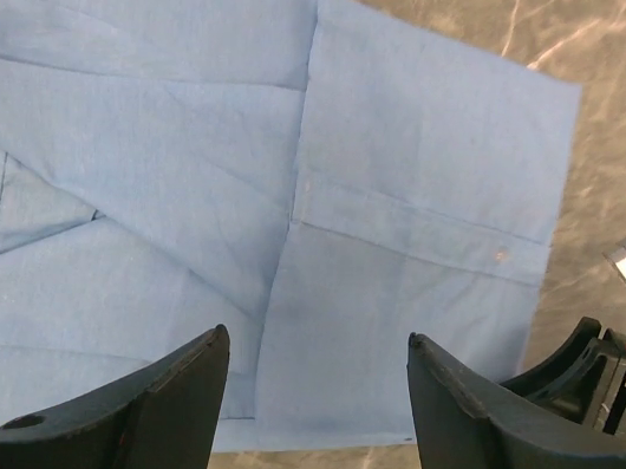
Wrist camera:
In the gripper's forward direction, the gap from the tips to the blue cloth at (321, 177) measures 14.2 cm.
